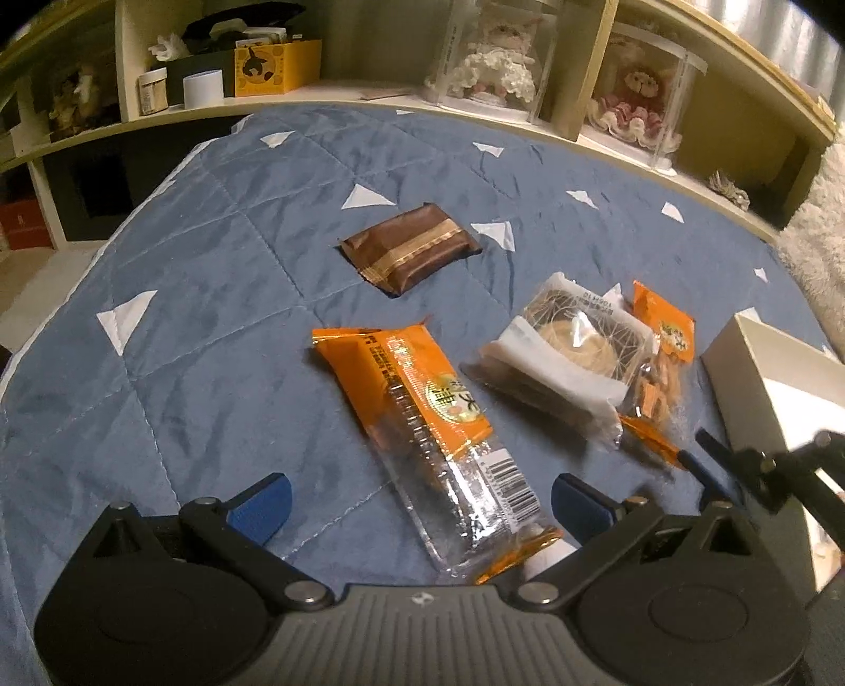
If the long orange packet at pixel column 433, row 438 were moved to exactly where the small orange packet at pixel column 663, row 338 is, would it look smaller in the photo?
a) no b) yes
Answer:
b
Putting the white-wrapped pastry into the spot the brown packet at pixel column 412, row 248 currently occupies means moving it which way in the image, right or left?
a) right b) left
Answer:
b
Counting pixel columns from the left edge, does the long orange packet at pixel column 433, row 438 sit in a higher-numbered column than the white-wrapped pastry?
a) yes b) no
Answer:
b
